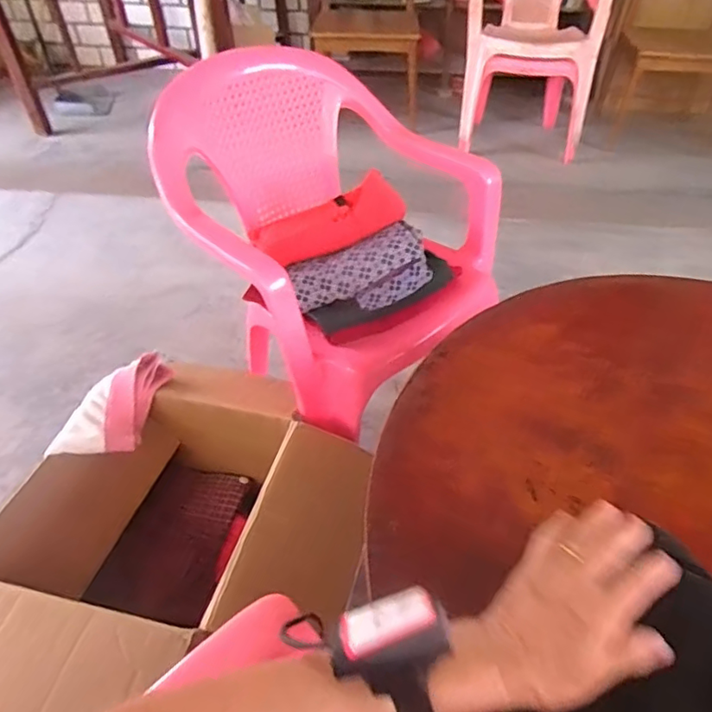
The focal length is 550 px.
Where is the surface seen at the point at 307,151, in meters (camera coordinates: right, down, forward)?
(-0.092, -0.399, 1.066)

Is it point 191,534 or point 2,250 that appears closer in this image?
point 191,534

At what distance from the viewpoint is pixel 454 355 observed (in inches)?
27.21

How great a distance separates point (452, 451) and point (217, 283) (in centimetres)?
123.0

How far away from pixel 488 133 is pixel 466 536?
2159 millimetres

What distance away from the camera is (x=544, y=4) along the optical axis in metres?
1.92

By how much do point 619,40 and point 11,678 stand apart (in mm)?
2572

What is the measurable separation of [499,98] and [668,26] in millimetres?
687

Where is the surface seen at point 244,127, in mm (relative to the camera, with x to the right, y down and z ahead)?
(-196, -411, 988)

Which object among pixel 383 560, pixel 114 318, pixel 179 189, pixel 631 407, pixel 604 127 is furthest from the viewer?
pixel 604 127

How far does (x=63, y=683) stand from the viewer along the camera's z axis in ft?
2.12

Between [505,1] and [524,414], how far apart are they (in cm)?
196.2

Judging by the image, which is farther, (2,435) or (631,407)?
(2,435)

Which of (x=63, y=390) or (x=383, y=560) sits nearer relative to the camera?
(x=383, y=560)

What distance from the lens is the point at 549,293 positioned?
0.77m

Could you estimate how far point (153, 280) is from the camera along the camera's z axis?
5.470 feet

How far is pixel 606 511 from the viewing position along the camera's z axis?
42.0 centimetres

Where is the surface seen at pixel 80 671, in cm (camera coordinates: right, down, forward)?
(-29.9, 34.6, 65.0)

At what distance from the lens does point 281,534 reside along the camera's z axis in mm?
766

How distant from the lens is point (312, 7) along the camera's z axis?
215.5cm

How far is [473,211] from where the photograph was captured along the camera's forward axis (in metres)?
1.03

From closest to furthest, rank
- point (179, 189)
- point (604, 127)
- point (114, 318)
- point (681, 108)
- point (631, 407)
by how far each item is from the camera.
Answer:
point (631, 407)
point (179, 189)
point (114, 318)
point (681, 108)
point (604, 127)

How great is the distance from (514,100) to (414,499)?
2144mm
